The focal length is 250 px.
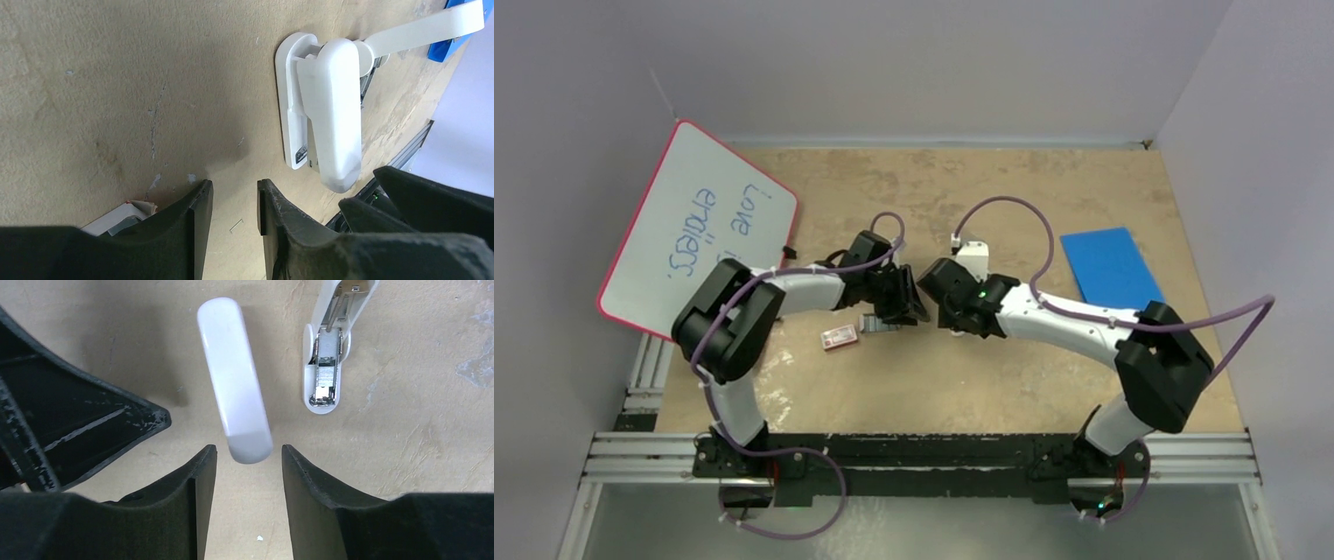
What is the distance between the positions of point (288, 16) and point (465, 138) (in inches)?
24.95

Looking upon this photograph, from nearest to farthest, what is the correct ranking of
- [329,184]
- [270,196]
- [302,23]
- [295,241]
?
1. [295,241]
2. [270,196]
3. [302,23]
4. [329,184]

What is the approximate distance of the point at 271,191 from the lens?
120 mm

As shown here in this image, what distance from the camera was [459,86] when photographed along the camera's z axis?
536mm

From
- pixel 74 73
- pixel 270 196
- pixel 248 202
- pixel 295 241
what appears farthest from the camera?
pixel 248 202

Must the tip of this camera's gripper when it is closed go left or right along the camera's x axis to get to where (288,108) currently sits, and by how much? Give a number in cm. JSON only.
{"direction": "right", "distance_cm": 3.2}

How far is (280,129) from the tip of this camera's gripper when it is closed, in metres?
0.05

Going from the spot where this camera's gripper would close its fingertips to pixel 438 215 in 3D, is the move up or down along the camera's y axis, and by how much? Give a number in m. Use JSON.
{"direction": "down", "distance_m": 0.021}

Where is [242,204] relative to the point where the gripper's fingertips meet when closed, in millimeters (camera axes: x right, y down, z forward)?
(2, 22, 42)

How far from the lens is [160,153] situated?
0.390ft

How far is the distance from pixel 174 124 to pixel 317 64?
2.93 inches

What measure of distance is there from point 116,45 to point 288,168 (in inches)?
6.39

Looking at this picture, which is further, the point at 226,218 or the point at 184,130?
the point at 226,218

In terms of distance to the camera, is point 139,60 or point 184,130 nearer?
point 139,60

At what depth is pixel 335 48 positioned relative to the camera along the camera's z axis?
0.12m

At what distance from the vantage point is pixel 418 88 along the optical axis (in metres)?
0.39

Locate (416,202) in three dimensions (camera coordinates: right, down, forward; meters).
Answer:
(0.110, 0.041, 0.165)

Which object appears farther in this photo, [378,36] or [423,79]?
[423,79]

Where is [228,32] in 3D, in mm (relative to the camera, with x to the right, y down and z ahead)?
(-10, -50, 114)

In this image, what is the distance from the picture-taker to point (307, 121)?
0.540 feet

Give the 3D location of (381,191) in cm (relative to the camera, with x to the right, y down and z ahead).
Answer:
(24.3, 9.1, 46.1)

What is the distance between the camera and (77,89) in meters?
0.08

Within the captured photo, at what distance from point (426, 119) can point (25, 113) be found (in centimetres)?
67.9

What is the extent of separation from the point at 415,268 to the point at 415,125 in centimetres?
58.2

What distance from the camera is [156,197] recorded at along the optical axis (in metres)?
0.13

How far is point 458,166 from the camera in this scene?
589mm

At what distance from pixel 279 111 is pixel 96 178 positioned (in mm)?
111
